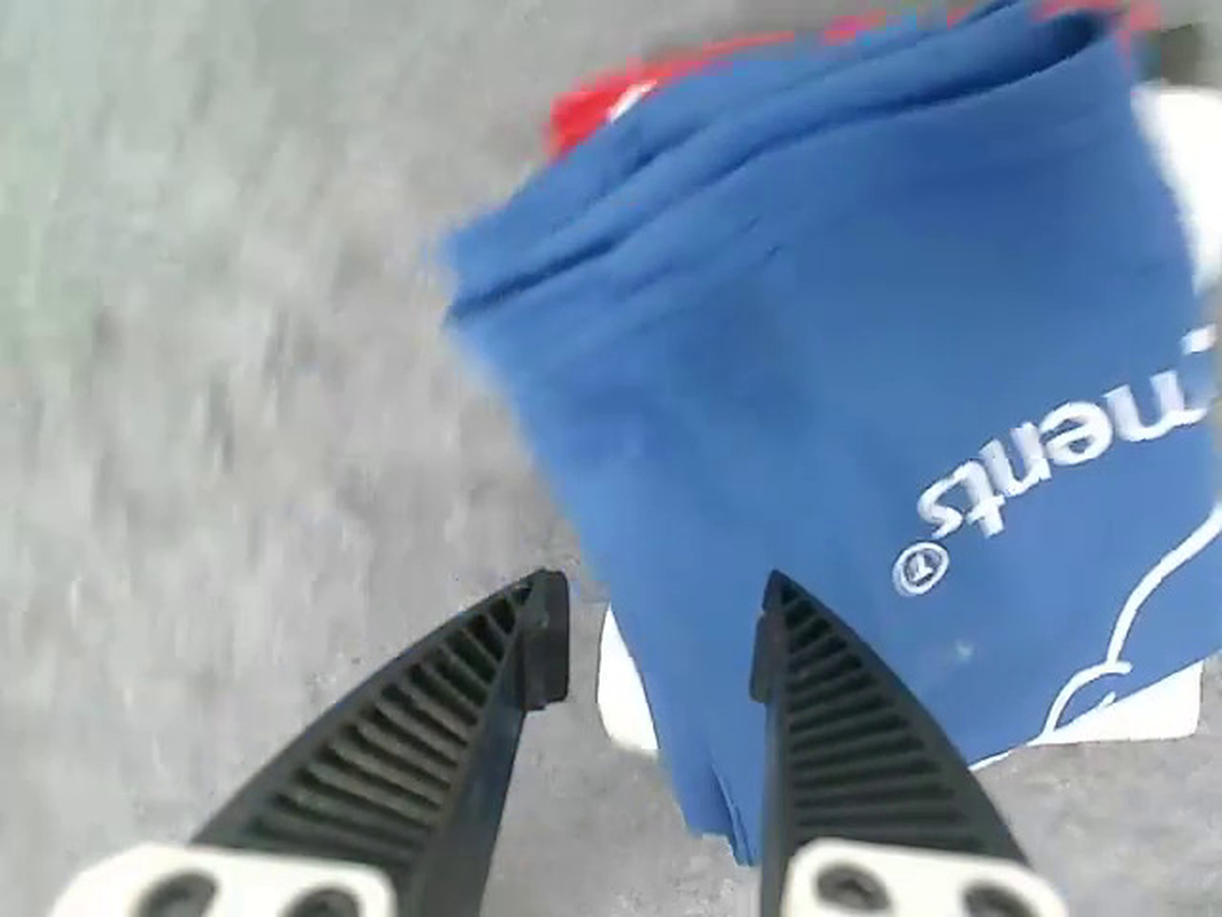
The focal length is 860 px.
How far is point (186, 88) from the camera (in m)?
0.229
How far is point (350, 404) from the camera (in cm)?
24.6
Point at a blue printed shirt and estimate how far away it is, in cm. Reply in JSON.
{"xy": [860, 383], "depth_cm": 17.0}
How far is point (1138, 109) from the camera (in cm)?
16.4
